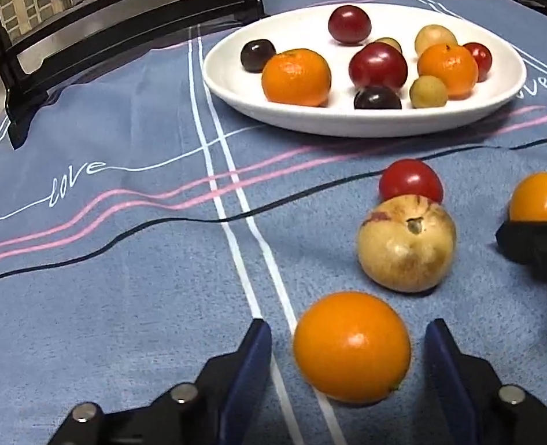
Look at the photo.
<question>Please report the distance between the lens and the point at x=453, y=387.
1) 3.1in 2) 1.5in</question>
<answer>1</answer>
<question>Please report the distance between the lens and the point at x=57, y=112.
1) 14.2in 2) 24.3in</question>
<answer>1</answer>
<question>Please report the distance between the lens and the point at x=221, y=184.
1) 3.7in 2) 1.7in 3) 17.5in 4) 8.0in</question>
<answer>4</answer>
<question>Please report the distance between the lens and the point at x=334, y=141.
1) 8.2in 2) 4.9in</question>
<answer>1</answer>
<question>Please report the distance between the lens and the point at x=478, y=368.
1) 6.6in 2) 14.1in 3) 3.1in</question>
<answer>3</answer>
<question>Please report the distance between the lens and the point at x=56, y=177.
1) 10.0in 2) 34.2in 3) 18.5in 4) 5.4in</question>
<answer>1</answer>
